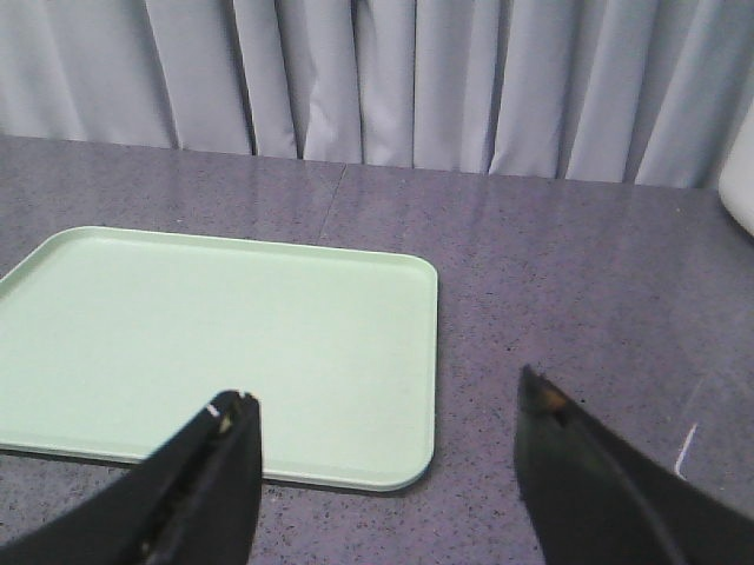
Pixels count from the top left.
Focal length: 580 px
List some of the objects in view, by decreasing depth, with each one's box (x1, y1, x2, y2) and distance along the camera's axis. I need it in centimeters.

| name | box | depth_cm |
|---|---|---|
| gray curtain | [0, 0, 754, 187] | 70.0 |
| light green tray | [0, 227, 437, 491] | 45.4 |

